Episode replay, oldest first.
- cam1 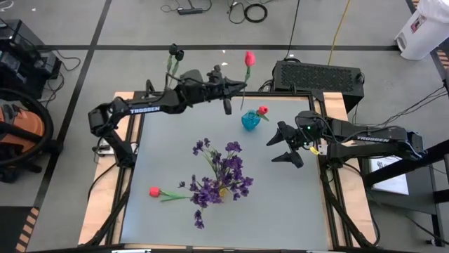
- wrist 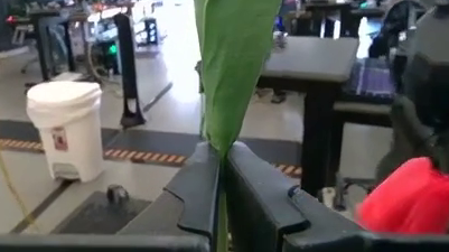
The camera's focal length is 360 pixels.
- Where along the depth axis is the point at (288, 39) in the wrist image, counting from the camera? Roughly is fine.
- I'd say 1.5 m.
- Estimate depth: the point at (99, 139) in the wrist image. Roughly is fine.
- I'd say 2.4 m.
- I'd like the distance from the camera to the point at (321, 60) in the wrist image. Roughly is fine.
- Roughly 1.2 m from the viewpoint.
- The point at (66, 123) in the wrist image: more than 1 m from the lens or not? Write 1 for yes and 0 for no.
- 1
